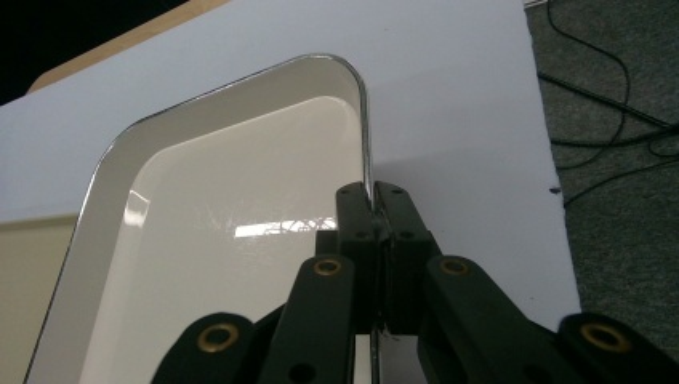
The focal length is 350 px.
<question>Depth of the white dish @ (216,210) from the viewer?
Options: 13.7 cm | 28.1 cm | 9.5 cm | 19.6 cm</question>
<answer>19.6 cm</answer>
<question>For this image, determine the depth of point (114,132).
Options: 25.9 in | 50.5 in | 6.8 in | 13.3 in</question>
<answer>13.3 in</answer>
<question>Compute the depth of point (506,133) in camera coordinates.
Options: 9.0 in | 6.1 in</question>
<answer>6.1 in</answer>
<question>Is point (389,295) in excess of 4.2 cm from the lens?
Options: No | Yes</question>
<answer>Yes</answer>
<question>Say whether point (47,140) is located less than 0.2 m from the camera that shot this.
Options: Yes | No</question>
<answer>No</answer>
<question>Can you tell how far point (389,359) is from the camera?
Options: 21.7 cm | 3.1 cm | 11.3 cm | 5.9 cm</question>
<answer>11.3 cm</answer>
